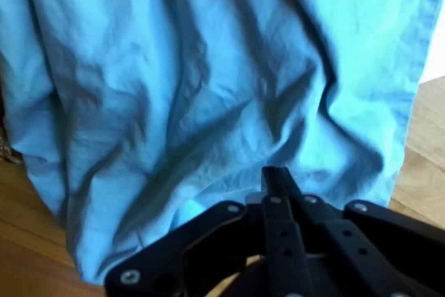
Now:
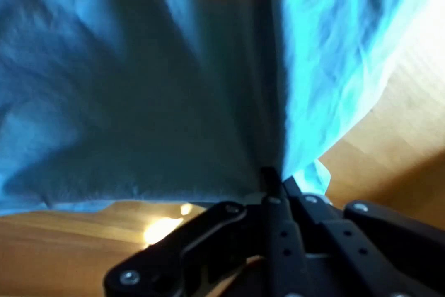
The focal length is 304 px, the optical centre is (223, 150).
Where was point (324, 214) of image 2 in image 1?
on the gripper
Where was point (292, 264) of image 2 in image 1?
on the gripper
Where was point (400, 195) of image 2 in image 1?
out of view
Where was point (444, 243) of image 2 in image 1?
on the gripper
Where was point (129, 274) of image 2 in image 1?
on the gripper
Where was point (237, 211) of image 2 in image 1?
on the gripper
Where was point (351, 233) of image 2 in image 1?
on the gripper
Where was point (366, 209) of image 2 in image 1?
on the gripper
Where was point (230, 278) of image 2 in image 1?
on the gripper
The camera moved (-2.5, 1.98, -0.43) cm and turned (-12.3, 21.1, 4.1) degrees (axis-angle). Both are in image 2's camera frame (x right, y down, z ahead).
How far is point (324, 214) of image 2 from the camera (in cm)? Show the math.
Same point in image 1: it moves with the camera, so can't triangulate
Depth ≈ 11.7 cm
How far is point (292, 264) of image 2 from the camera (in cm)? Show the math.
Same point in image 1: it moves with the camera, so can't triangulate
Depth ≈ 8.3 cm
